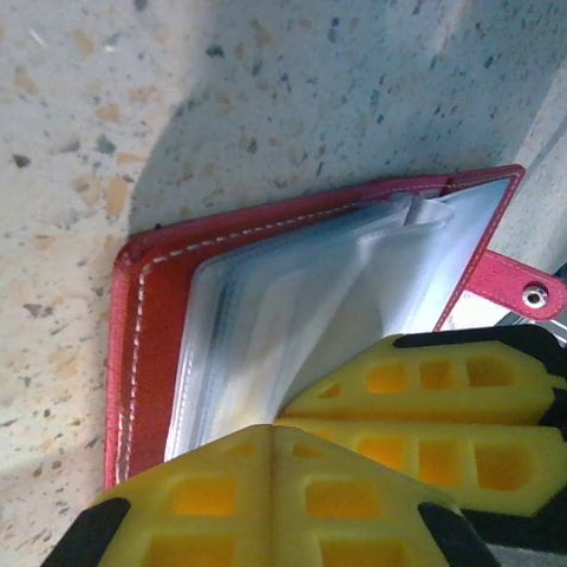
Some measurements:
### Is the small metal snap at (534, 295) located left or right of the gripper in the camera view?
right

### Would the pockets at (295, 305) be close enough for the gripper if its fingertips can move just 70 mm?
Yes.

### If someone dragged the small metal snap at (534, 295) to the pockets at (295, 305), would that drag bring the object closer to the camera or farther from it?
closer

